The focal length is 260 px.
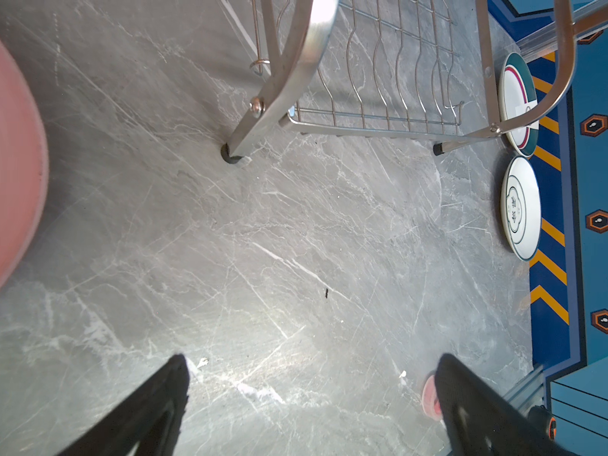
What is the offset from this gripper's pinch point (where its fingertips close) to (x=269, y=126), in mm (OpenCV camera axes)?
(-23, -105, 56)

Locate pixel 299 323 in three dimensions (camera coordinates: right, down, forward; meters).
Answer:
(-0.004, 0.083, 0.241)

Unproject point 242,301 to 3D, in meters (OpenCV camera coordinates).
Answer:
(-0.050, 0.056, 0.213)

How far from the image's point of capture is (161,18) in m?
0.187

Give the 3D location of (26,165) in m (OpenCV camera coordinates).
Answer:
(-0.143, -0.030, 0.138)

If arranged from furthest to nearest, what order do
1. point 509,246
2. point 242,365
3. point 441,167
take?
point 509,246, point 441,167, point 242,365

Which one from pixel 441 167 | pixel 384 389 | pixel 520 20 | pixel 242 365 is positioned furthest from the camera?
pixel 520 20

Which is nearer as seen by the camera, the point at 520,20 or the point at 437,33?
the point at 437,33

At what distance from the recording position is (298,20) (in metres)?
0.095

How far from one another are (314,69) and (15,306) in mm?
196

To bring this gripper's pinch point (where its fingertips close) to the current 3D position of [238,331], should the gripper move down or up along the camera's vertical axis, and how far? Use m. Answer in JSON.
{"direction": "down", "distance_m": 0.029}

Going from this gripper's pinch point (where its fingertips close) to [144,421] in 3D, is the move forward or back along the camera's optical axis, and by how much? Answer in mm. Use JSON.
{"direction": "back", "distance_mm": 24}

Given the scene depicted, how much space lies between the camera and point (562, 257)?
56.9cm

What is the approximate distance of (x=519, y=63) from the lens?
523mm

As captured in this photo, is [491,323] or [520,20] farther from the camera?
[520,20]

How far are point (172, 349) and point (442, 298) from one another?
1.148 feet

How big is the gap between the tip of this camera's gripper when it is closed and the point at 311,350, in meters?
0.164

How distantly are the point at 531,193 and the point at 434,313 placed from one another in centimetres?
41.7

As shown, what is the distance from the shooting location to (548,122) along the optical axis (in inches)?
23.35

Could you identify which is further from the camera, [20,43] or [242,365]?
[242,365]

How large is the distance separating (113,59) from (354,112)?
216 mm

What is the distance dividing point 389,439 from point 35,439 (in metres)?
0.319

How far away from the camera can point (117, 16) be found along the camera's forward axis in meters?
0.173

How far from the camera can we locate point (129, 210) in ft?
0.573

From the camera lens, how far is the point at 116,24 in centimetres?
17.3

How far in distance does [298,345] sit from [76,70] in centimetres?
24.8

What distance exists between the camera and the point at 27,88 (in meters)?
0.131
